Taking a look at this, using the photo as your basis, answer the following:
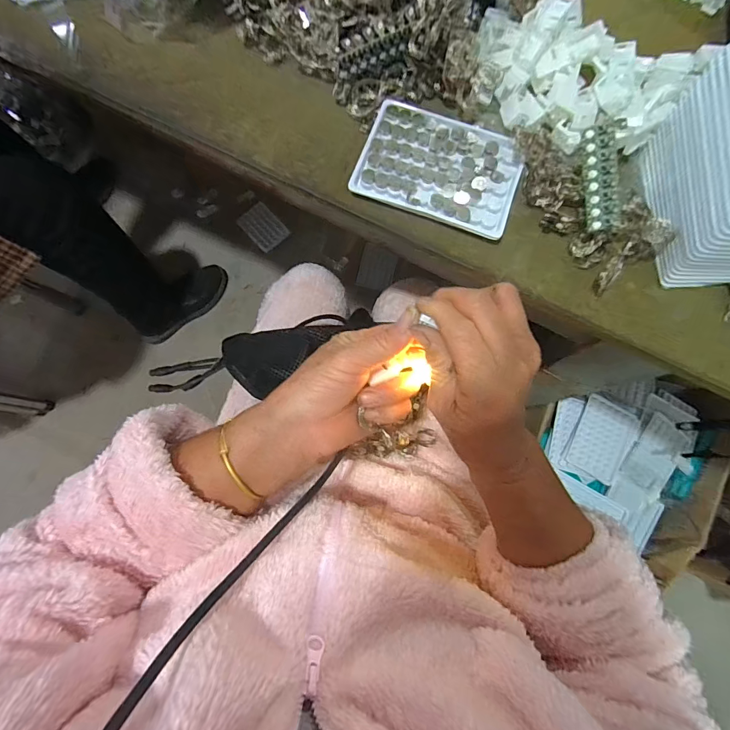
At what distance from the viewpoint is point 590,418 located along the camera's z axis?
704 millimetres

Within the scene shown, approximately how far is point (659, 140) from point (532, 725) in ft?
1.350

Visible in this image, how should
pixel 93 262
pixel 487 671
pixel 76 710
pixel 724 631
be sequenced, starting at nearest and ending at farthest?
pixel 76 710
pixel 487 671
pixel 93 262
pixel 724 631

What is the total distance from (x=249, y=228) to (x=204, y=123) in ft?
2.616

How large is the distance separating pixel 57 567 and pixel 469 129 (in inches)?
16.86

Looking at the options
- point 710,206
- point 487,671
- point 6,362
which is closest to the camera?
point 487,671

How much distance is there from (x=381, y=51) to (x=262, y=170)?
0.134m

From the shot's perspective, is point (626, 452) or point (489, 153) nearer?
point (489, 153)

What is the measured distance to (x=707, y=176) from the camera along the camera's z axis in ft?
0.913

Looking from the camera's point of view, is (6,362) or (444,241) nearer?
(444,241)

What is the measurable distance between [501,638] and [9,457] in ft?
3.865

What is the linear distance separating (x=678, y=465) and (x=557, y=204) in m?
0.651

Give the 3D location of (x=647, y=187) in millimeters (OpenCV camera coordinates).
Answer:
(235, -148, 334)

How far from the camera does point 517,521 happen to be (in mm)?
292

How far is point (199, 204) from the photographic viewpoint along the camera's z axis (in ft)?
3.558

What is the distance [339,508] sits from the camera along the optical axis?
0.949 ft

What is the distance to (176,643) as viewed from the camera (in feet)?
0.608

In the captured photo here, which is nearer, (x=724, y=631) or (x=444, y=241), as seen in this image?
(x=444, y=241)

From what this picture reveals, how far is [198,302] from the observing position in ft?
3.316

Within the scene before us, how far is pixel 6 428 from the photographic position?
1.011m

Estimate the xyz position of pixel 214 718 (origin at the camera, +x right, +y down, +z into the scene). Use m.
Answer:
(-0.062, 0.145, 0.165)

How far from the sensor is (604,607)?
0.263 metres

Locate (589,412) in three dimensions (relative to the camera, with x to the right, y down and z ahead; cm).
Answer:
(39.5, 8.3, 70.7)
